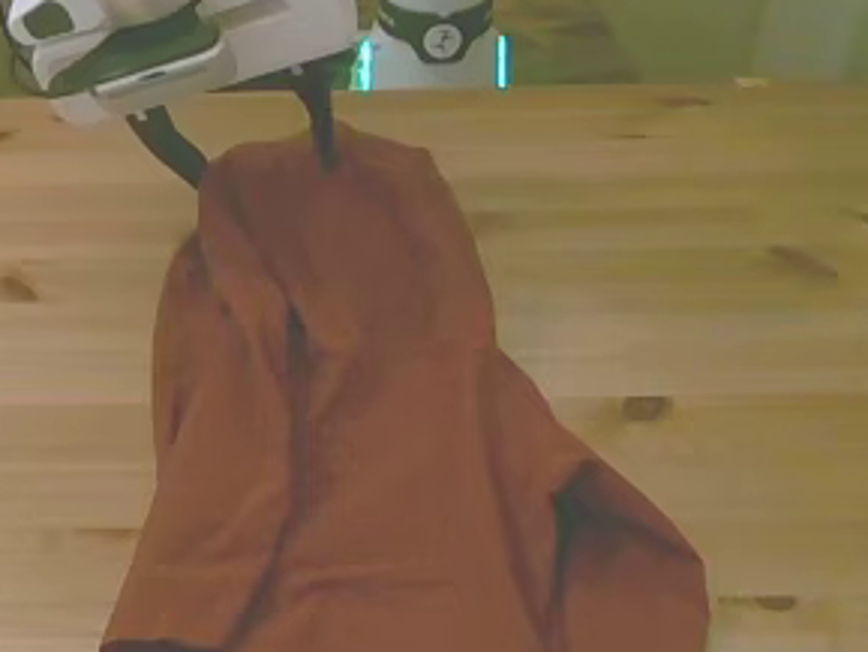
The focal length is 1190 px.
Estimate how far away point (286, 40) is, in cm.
70.5
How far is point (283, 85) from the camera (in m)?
0.740
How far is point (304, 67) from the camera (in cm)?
73.0
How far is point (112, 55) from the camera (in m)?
0.726
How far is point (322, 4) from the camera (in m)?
0.685
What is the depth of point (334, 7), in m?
0.688
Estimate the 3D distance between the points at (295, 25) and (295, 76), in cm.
4.6
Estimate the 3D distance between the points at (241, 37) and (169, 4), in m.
0.058
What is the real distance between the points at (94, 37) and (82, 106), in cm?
6.8
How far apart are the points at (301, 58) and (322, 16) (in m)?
0.041
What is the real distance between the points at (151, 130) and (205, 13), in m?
0.109
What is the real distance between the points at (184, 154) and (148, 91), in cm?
6.5
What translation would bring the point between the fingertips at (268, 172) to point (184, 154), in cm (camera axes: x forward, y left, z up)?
-2.2, 5.6, 1.2
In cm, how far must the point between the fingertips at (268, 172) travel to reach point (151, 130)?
8.9
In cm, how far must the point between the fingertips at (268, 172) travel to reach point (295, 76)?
9.9
